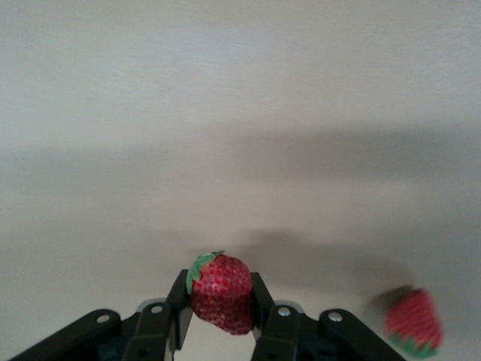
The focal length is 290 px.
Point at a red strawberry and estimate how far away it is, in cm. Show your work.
Location: (219, 282)
Endpoints: (218, 252), (221, 328)
Size in pixels = √((221 - 218)² + (328 - 252)²) = 76 px
Real size ≈ 3.4 cm
Distance from the camera = focal length × real size / size in pixels = 290 × 3.4 / 76 = 13.0 cm
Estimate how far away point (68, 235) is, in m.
0.212
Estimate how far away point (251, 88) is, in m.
0.171
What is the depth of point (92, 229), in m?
0.208
